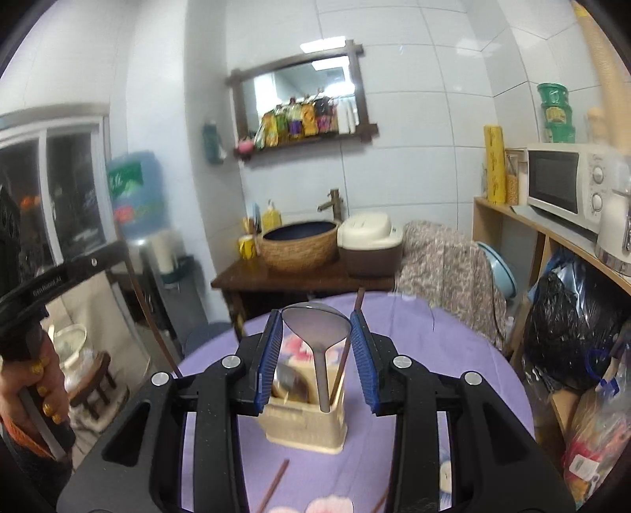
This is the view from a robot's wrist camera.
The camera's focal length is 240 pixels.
Between the rice cooker at (369, 245) and the cream perforated utensil holder at (306, 424), the more distant from the lens is the rice cooker.
The metal spoon at (316, 330) is at a depth of 12 centimeters.
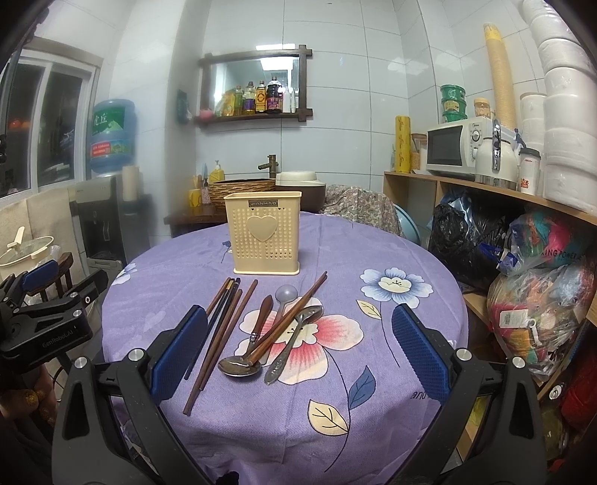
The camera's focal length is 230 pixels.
Between point (328, 104) and the microwave at (453, 149), the more distant from the lens is point (328, 104).
The cream perforated utensil holder at (266, 234) is at a depth of 42 centimeters.
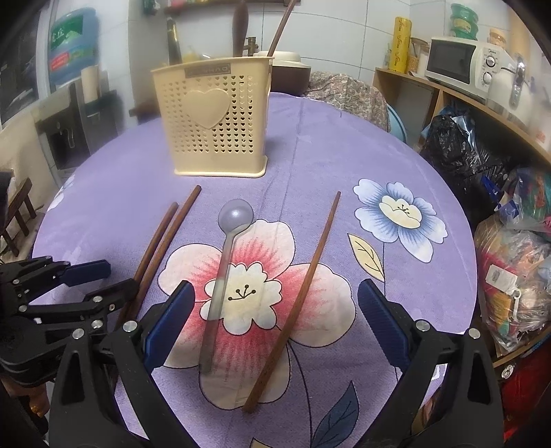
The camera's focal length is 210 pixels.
Between point (322, 401) and the single chopstick at (303, 286), the more distant from the lens is the single chopstick at (303, 286).
The grey spoon at (224, 269) is at a depth of 18 centimeters.
